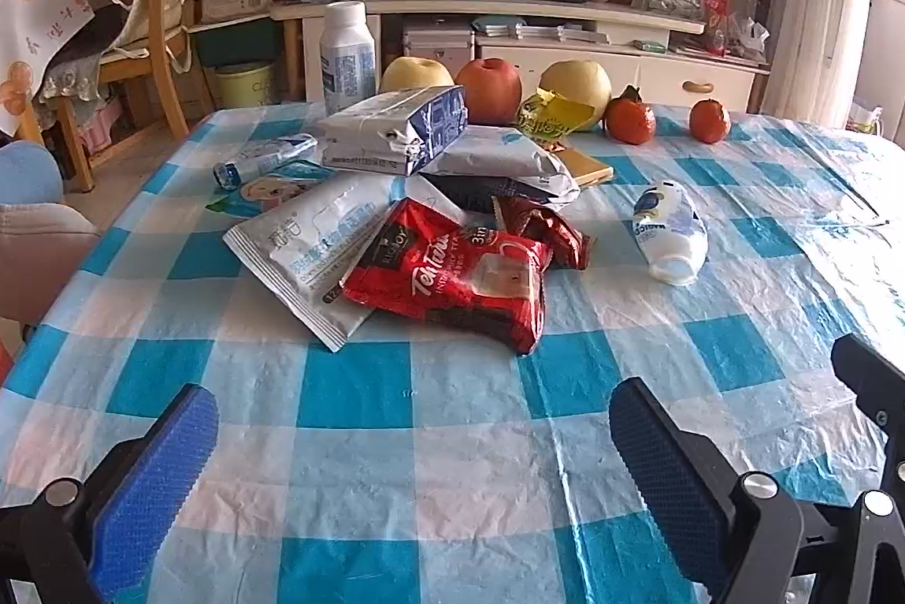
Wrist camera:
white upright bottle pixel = (348, 57)
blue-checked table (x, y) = (383, 479)
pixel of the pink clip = not found
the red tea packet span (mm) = 106
